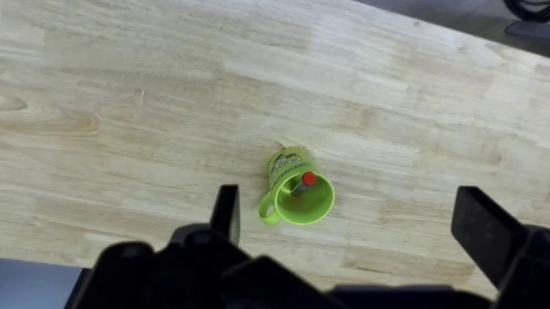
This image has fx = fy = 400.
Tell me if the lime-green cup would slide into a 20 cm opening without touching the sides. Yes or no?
yes
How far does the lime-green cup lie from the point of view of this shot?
59.4 cm from the camera.
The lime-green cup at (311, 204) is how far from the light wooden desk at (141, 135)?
About 27.1 cm, straight-line.
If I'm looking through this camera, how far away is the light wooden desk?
Maybe 58.9 cm.
